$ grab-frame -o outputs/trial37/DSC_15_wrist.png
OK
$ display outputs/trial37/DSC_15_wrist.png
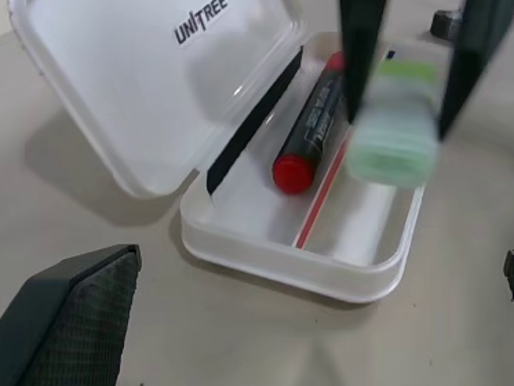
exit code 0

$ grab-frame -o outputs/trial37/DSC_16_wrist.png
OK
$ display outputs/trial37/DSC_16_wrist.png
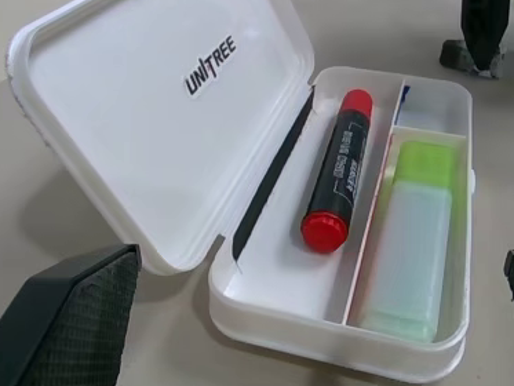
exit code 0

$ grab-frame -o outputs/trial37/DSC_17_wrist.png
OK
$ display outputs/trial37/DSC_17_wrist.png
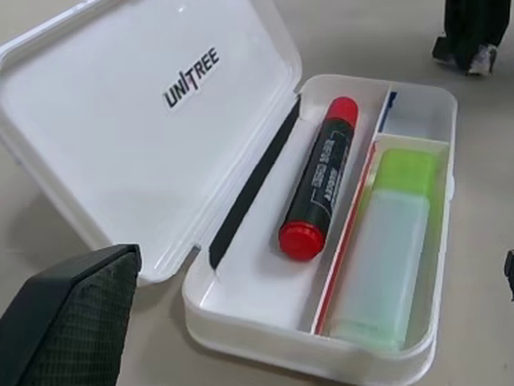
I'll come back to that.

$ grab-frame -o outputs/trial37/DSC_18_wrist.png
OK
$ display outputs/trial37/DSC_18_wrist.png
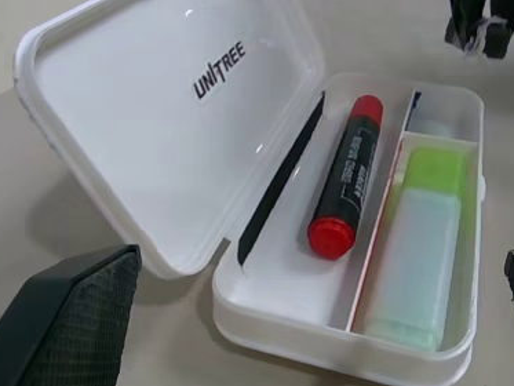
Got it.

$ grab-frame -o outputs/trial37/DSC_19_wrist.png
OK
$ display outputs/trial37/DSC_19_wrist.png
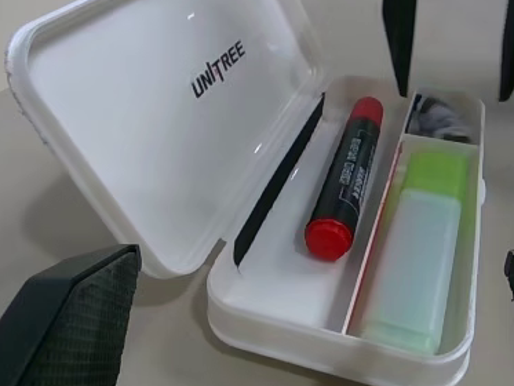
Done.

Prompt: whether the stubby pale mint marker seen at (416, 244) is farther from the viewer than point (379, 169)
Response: No

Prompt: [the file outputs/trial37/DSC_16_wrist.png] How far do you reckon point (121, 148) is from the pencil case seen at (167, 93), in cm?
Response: 3.9

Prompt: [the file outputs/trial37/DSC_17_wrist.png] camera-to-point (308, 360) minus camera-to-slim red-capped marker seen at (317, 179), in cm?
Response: -6.5

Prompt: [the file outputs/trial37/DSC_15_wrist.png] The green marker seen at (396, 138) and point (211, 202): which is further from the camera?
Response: point (211, 202)

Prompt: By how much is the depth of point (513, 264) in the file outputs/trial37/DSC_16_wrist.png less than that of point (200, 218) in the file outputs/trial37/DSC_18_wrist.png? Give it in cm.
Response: 9.8

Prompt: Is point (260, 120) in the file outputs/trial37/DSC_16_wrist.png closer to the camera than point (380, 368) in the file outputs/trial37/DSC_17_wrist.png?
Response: No

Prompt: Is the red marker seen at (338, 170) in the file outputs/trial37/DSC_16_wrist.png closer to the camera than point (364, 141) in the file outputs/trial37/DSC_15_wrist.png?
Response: No

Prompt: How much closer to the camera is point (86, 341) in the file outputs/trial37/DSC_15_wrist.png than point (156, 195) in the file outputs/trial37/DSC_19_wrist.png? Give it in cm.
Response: 10.5

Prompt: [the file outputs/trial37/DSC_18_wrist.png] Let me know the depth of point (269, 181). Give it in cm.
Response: 23.2

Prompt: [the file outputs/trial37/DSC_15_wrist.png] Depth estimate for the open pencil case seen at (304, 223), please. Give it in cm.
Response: 20.5

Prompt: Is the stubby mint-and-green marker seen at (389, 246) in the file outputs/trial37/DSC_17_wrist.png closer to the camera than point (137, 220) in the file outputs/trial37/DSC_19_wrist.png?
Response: No

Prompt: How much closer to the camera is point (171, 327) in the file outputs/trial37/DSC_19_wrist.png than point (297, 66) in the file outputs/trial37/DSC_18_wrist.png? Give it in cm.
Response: 11.6

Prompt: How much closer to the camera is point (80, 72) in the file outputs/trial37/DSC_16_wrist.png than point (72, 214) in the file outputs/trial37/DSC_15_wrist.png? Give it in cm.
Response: 6.3

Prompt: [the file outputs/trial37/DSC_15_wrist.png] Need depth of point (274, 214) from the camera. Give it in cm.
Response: 23.2

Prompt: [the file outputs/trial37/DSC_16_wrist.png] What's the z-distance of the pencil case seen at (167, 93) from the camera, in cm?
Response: 20.6

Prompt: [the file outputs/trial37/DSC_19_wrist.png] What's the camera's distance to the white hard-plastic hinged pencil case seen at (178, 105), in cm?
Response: 20.6

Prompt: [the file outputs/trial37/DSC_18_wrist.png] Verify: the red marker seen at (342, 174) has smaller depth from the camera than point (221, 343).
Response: No

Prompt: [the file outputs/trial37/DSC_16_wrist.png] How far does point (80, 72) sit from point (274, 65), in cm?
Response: 13.9

